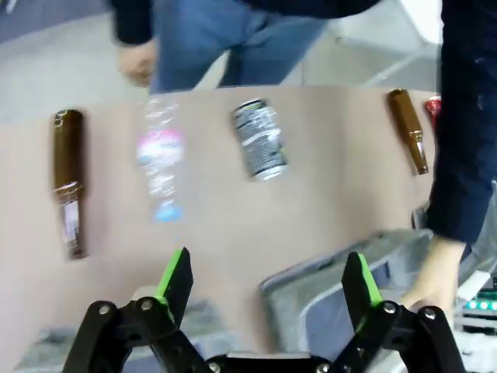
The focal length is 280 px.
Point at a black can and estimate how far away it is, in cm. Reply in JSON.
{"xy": [260, 139], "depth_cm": 39.4}
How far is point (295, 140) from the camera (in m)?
0.464
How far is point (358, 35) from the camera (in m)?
1.764
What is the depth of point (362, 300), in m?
0.104
